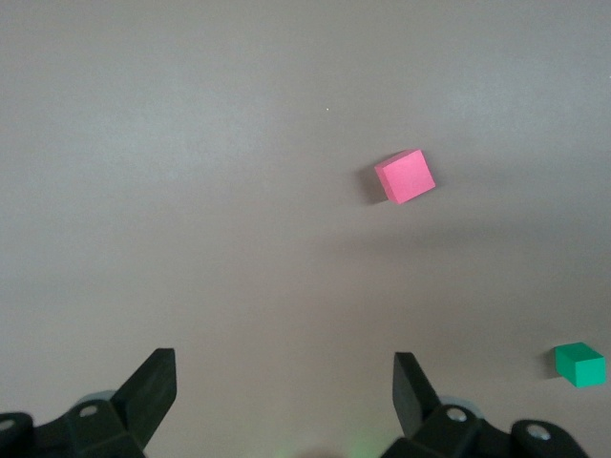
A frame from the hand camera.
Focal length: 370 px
> Please report how much more distance separates the camera from the spot at pixel x=381, y=431 than from the red cube at x=406, y=176.
Roughly 160mm farther from the camera.
> Camera-to-green cube at x=581, y=364 range?
606mm or so.
> Where along the depth axis is the spot at pixel x=237, y=427, counting from the camera?
Roughly 681mm.
> Is it the spot at pixel x=38, y=96 or the spot at pixel x=566, y=389 that's closer to the camera?
Pretty sure it's the spot at pixel x=38, y=96.
> What distance separates the red cube at x=406, y=176 from the green cube at x=581, y=364?
It comes to 440mm.
